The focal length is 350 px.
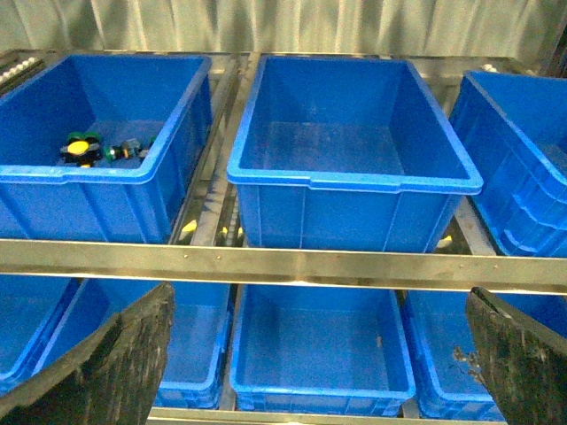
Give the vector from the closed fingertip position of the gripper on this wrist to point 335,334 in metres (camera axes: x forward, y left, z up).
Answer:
(0.793, -0.124, -0.279)

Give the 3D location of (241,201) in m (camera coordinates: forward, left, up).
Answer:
(0.516, 0.060, 0.021)

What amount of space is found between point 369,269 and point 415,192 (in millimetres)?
129

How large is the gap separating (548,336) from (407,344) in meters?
0.870

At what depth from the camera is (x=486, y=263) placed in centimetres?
50.2

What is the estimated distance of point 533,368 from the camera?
7.6 cm

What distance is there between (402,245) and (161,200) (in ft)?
1.264

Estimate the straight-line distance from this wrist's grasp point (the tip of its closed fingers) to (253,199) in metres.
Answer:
0.413

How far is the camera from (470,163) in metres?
0.498

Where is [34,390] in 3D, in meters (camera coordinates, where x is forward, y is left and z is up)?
(0.060, 0.043, -0.030)

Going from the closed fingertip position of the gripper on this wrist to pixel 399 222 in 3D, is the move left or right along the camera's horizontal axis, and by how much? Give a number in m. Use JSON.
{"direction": "right", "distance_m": 0.164}

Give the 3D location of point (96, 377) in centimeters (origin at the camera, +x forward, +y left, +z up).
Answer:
(6.7, 3.6, -3.1)

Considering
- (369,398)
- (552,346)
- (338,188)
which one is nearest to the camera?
(552,346)

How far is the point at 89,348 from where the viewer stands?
72 mm

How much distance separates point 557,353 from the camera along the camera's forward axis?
7.1 centimetres

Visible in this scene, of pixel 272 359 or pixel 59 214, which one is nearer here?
pixel 59 214

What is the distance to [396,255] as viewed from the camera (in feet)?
1.648

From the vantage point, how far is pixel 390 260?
50.9 centimetres

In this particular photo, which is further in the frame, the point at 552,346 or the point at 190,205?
the point at 190,205

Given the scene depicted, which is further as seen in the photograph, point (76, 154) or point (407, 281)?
point (76, 154)

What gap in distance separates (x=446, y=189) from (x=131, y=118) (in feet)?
2.620

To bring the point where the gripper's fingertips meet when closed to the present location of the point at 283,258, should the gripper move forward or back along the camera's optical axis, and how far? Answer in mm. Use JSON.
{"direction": "forward", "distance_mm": 406}

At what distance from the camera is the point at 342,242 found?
557mm

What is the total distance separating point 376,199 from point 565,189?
10.22 inches

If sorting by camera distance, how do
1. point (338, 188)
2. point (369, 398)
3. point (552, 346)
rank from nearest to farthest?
1. point (552, 346)
2. point (338, 188)
3. point (369, 398)

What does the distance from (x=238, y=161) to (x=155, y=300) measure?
427 millimetres

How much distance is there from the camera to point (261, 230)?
0.551 m
